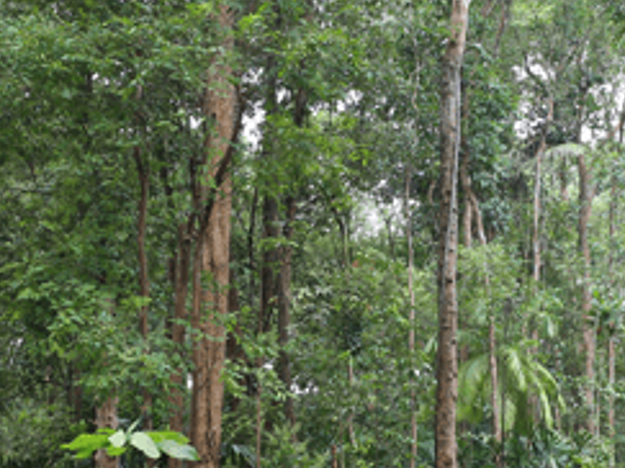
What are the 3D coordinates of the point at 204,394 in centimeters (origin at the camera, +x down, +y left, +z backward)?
(163, 107, -1105)

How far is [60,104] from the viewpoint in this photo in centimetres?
1066

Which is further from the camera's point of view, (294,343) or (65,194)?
(294,343)

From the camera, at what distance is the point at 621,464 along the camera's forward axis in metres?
29.3

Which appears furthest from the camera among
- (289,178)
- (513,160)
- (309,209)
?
(513,160)

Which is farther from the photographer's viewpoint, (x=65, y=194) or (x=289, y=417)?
(x=289, y=417)

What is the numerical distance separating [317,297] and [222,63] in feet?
26.9

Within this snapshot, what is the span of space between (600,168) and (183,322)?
14.4 metres

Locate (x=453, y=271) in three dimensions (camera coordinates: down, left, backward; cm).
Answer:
(48, -183, -1355)

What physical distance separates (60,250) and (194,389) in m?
1.96

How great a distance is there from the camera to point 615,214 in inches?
1101

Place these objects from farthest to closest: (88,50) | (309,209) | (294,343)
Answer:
(309,209)
(294,343)
(88,50)

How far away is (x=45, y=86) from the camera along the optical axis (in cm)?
1026

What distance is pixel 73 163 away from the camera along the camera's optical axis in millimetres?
11157

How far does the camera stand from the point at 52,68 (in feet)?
31.9

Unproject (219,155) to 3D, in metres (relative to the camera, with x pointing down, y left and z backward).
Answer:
(-0.80, 0.92, -10.90)

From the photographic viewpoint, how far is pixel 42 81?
33.5 feet

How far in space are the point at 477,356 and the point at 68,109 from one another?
1048 centimetres

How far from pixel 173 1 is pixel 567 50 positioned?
15635 millimetres

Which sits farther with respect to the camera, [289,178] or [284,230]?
[284,230]

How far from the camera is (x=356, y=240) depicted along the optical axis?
23.5 m

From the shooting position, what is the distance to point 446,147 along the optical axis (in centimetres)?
1418

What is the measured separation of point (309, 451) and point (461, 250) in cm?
479
